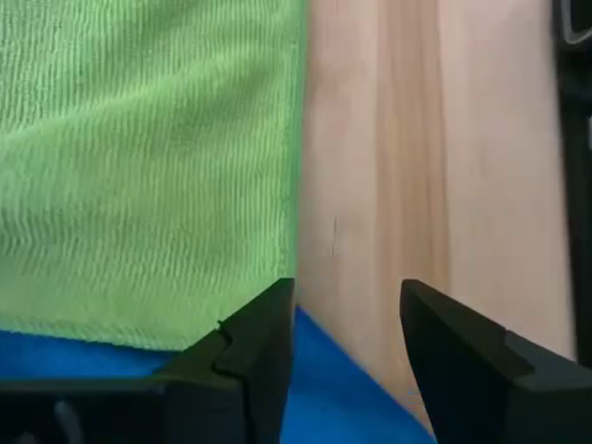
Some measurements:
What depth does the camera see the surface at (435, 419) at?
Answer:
About 8.2 centimeters
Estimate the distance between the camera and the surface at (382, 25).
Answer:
About 17.7 centimeters
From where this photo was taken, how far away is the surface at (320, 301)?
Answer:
About 15.2 centimeters
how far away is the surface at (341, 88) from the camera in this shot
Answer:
About 16.8 centimeters
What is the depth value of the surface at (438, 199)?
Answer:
About 17.0 centimeters
